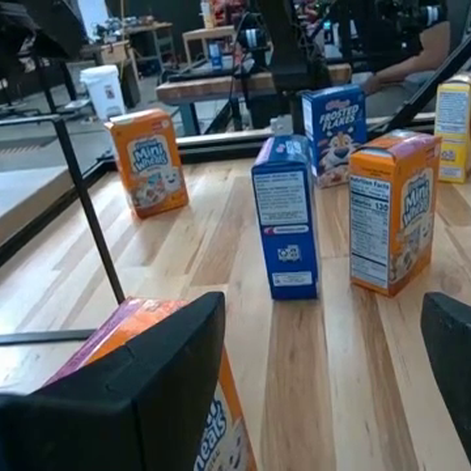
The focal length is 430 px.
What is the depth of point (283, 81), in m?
0.655
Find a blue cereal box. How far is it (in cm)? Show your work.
Position in the image: (283, 189)
Opposite edges: (258, 220), (314, 215)
Size in the image = √((314 − 258)² + (220 − 215)²) = 56 px
Real size ≈ 4.4 cm
Distance = focal length × real size ÷ size in the image = 430 × 4.4 ÷ 56 = 33.8 cm
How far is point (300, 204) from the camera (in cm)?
32.4
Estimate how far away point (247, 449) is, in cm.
21.4
